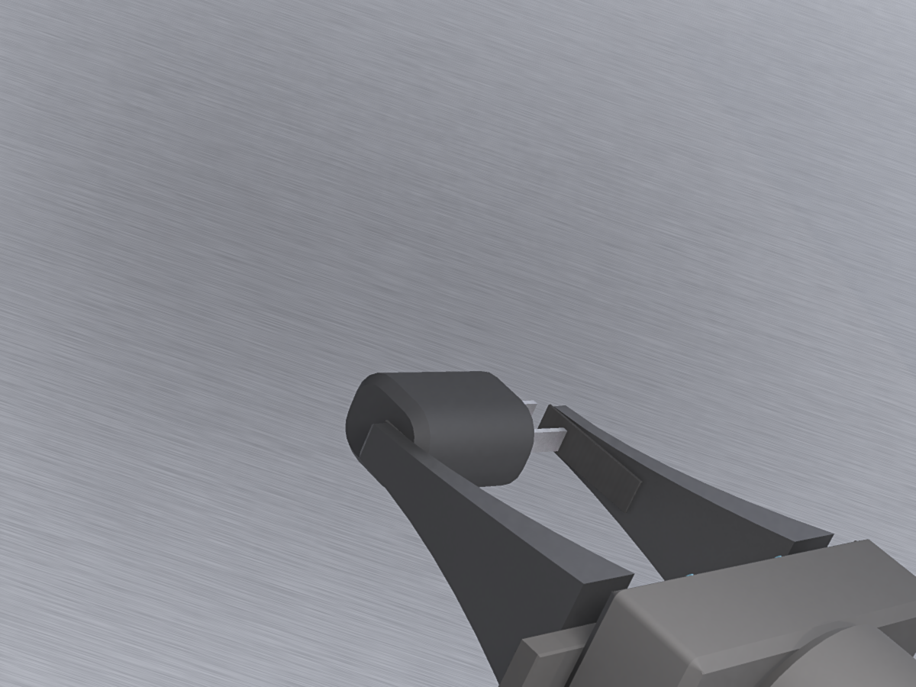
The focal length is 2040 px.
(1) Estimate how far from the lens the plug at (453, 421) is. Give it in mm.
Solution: 487 millimeters.
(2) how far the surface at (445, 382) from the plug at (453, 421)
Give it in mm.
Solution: 16 millimeters.
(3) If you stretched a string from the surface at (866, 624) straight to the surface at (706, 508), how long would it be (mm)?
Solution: 68 millimeters.
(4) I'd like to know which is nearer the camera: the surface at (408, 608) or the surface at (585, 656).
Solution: The surface at (585, 656).
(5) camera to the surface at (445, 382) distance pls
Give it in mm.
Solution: 500 millimeters.
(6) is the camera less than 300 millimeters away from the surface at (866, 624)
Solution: Nope.
